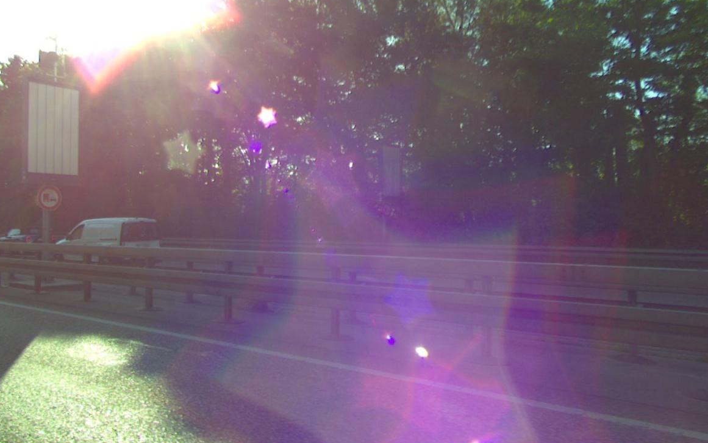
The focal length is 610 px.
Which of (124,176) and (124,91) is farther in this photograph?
(124,176)

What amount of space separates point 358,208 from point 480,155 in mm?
5736

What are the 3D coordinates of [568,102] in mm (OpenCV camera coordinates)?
(7394, -4034, 21918)

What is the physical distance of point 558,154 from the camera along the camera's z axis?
2313cm

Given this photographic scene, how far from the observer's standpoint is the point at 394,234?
26.2m

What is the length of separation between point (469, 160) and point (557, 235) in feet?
17.3

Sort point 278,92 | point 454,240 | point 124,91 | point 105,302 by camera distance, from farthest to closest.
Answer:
point 124,91
point 278,92
point 454,240
point 105,302

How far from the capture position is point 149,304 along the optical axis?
38.1ft

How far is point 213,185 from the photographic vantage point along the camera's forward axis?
32.9 meters

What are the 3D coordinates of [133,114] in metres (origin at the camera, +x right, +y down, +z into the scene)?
(-11.28, -5.33, 30.21)

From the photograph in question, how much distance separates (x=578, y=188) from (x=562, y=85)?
12.8 ft

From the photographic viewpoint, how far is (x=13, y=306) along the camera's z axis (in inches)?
406

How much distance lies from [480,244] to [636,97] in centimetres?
698

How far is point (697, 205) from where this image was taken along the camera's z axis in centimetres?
2787

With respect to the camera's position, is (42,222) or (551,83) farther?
(42,222)

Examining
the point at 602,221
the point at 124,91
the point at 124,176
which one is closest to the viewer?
the point at 602,221

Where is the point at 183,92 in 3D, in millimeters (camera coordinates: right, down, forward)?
(-7821, -5769, 27283)

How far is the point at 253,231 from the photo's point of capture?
101ft

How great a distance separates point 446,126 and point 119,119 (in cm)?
1842

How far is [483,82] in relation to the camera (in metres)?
21.7

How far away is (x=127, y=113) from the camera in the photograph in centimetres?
3100

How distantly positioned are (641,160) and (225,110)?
17.1 meters

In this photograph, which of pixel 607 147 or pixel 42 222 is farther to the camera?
pixel 42 222
